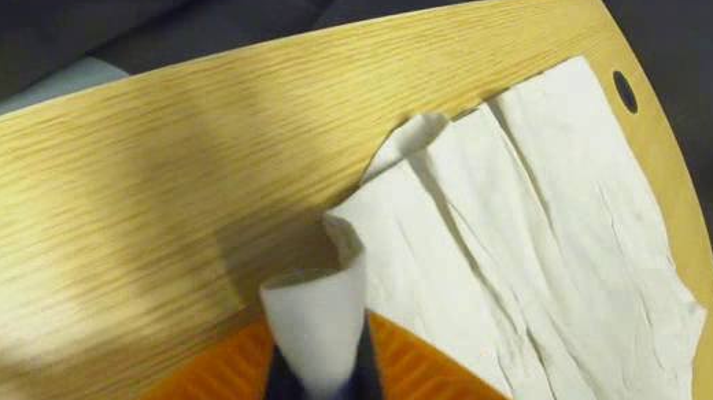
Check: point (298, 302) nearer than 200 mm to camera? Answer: Yep
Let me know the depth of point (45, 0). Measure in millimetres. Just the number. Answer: 353
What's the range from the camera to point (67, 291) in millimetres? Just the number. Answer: 126
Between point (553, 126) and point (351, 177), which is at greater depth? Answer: point (553, 126)
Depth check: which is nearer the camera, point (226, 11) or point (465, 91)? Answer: point (465, 91)
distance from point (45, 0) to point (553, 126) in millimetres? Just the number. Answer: 532
